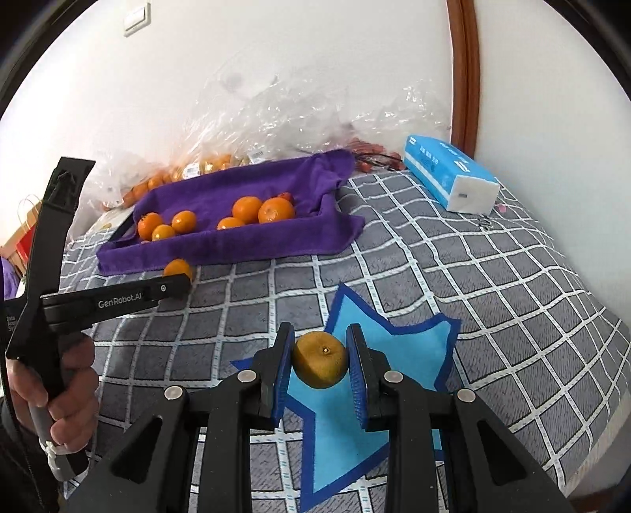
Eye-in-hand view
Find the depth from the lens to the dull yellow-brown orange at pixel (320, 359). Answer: 9.6 centimetres
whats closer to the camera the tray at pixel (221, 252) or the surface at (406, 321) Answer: the surface at (406, 321)
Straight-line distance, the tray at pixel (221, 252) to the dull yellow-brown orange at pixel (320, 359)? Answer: 18.3 centimetres
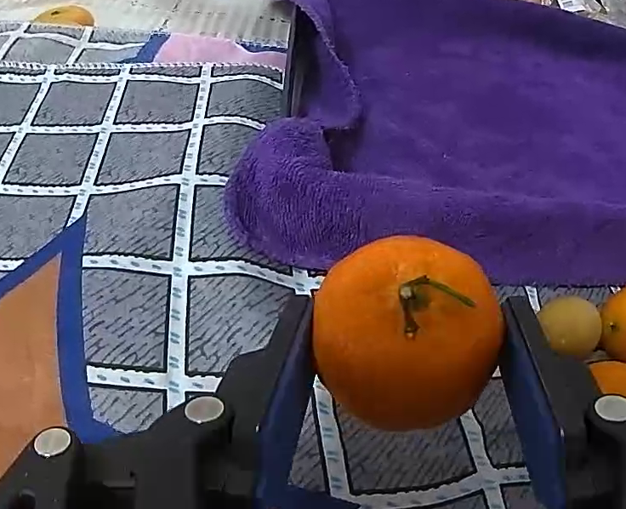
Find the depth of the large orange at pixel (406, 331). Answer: 9.7 centimetres
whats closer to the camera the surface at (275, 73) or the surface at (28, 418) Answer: the surface at (28, 418)
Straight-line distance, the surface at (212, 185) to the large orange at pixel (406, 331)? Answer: 11.5 centimetres
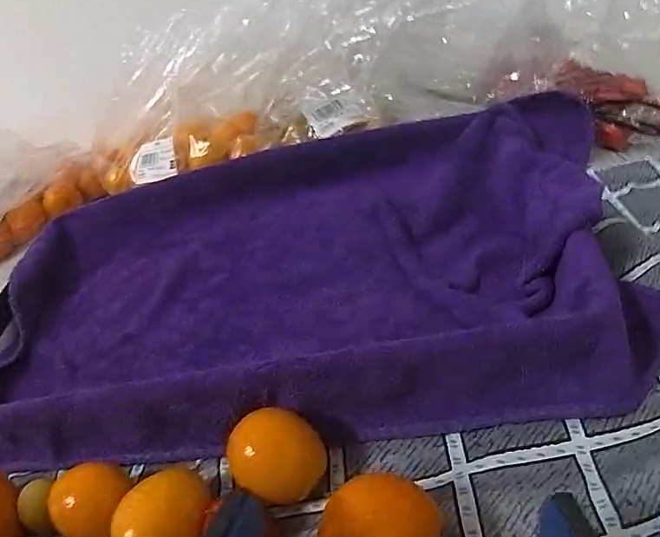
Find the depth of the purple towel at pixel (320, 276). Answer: 26.7 centimetres
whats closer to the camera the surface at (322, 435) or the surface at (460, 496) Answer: the surface at (460, 496)
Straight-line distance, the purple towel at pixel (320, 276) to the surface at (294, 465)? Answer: 12.2 centimetres
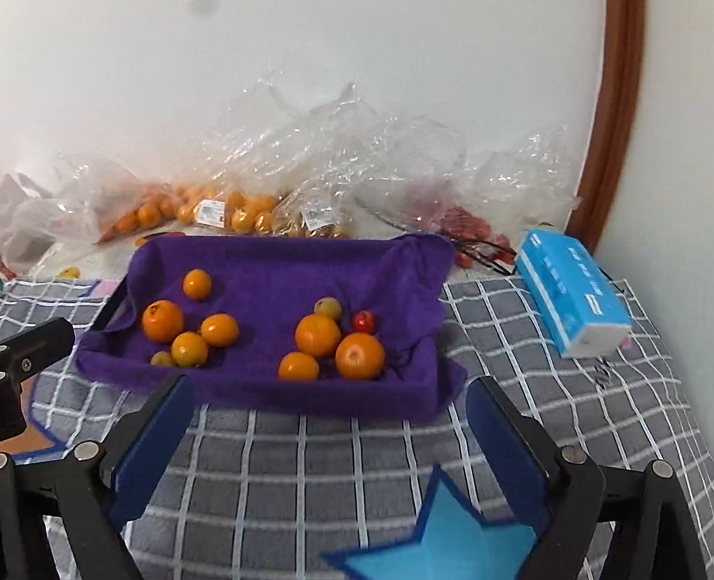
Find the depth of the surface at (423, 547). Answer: 19.6 centimetres
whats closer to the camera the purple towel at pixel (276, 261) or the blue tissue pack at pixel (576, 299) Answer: the blue tissue pack
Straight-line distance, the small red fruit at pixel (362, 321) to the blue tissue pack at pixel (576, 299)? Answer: 22.1 centimetres
